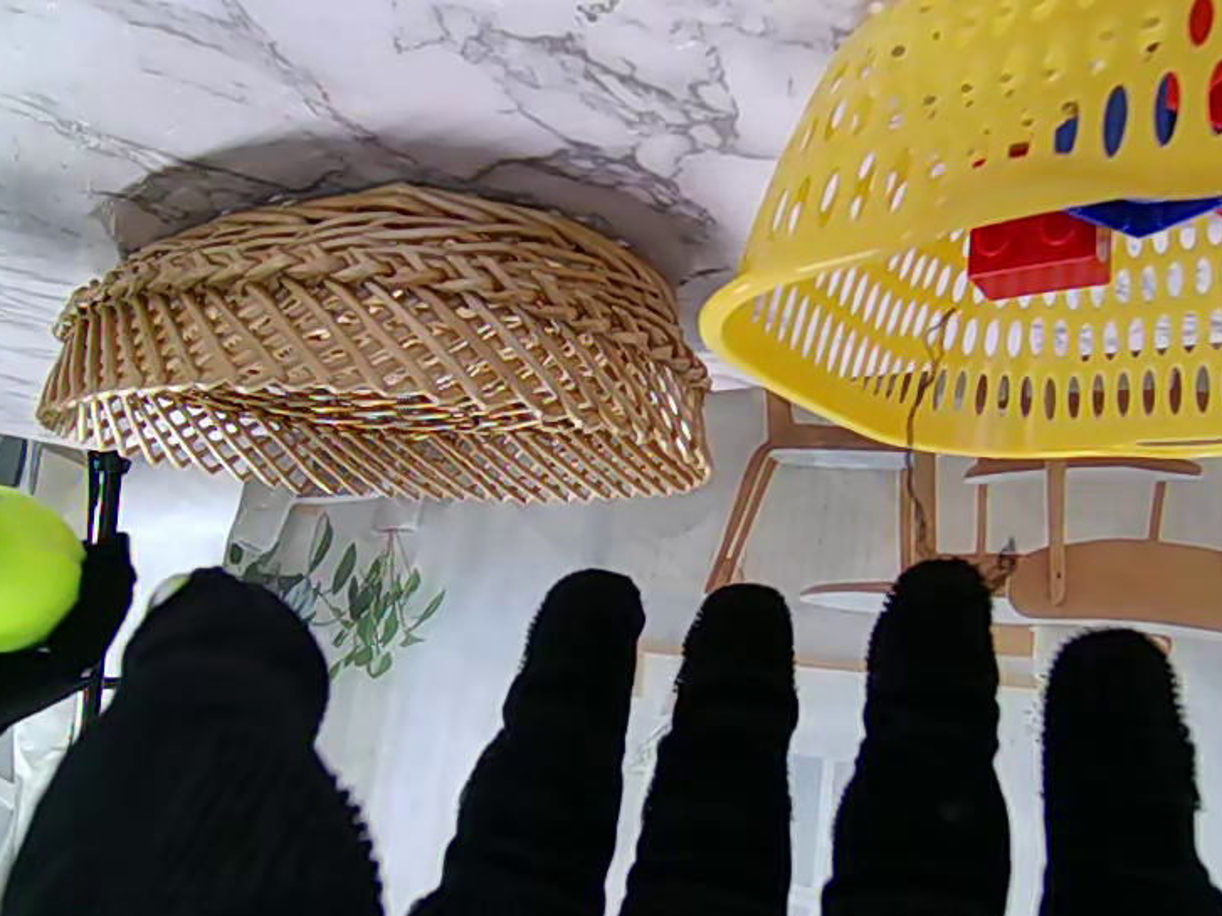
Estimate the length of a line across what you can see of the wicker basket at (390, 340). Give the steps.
Real size ≈ 23.8 cm
Edge pixels: (59, 326), (691, 354)
Size in the image = √((691 - 59)² + (354 - 326)²) = 633 px
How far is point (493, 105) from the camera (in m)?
0.24
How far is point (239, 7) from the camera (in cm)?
21.0
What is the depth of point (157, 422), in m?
0.46
